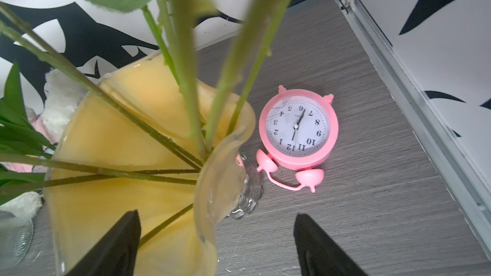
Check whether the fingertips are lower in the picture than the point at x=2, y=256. No
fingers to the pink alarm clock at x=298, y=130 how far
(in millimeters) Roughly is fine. 222 mm
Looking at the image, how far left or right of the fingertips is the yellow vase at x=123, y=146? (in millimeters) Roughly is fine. Left by 87 mm
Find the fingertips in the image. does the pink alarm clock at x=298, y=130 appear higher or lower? Higher
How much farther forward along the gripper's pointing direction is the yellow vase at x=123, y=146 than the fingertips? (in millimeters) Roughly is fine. 76 mm
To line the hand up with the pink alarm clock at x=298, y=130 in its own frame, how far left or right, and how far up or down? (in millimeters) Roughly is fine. Right by 104 mm / down by 67 mm
